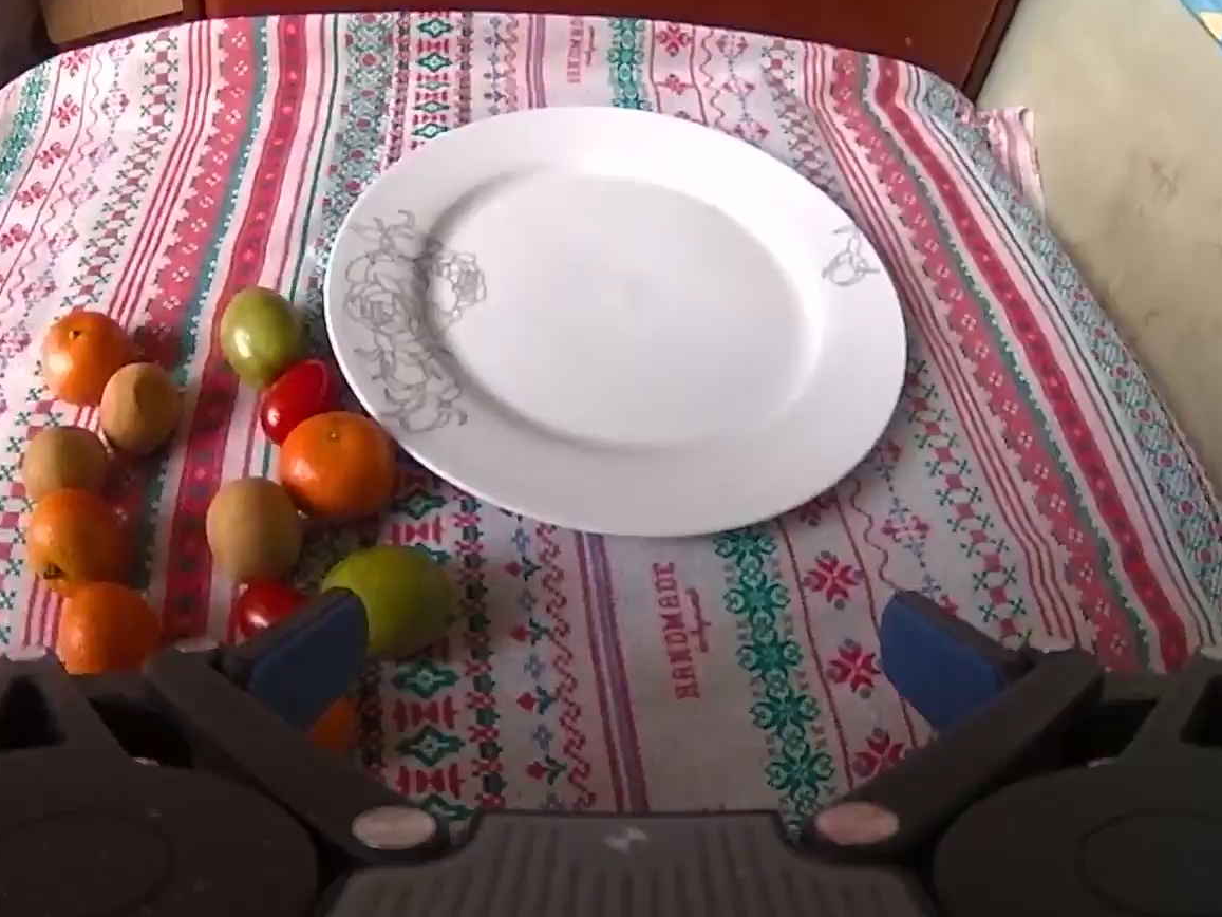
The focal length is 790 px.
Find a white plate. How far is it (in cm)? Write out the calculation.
Location: (614, 323)
Opposite edges: (335, 244), (896, 397)
Apparent size = sqrt((896 - 335)^2 + (397 - 244)^2) = 581 px
Physical size ≈ 20.2 cm
Distance from the camera = focal length * physical size / apparent size = 790 * 20.2 / 581 = 27.5 cm
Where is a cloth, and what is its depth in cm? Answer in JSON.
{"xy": [168, 170], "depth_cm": 29.8}
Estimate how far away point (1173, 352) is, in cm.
32.5
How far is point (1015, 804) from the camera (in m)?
0.055
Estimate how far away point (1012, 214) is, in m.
0.350
